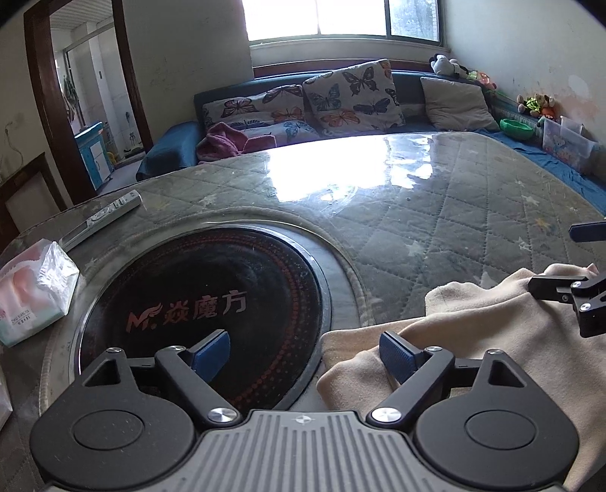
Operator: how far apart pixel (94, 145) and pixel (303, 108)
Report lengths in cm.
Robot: 232.8 cm
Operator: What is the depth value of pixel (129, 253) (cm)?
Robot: 28.1 cm
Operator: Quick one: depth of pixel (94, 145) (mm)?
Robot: 2145 mm
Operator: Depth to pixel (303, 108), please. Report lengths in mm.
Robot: 1491 mm
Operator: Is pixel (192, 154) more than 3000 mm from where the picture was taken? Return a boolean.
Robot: false
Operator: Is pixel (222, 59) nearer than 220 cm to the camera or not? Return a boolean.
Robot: true
